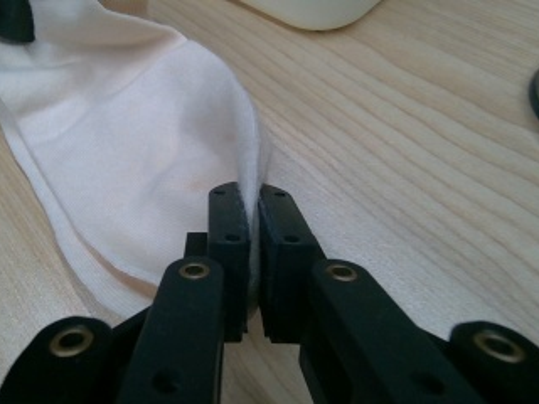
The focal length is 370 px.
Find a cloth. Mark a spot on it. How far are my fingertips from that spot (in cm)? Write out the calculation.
Where the fingertips would meet: pixel (245, 223), depth: about 11.2 cm
Cloth: pixel (122, 106), depth: about 14.5 cm
Ahead = object depth - fingertip depth = 14.5 - 11.2 = 3.3 cm
Right of the fingertips: about -4.6 cm
Down from the fingertips: about -4.4 cm
Total distance = sqrt(ahead^2 + right^2 + down^2) = sqrt(3.3^2 + (-4.6)^2 + (-4.4)^2) = 7.2 cm
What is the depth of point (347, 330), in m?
0.056
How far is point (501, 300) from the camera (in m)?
0.103
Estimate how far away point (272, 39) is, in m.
0.167
